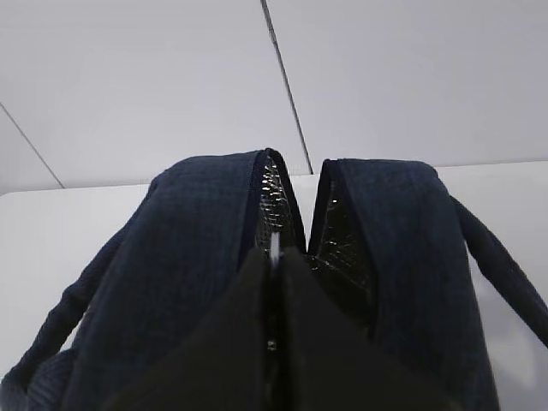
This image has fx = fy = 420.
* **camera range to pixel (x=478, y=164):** 43.3cm.
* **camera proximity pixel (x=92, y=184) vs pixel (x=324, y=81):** Pixel (x=324, y=81).
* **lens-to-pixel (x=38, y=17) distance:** 44.6cm.
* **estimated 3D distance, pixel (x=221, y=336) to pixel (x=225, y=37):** 37.2cm.
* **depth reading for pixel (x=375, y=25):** 36.1cm.
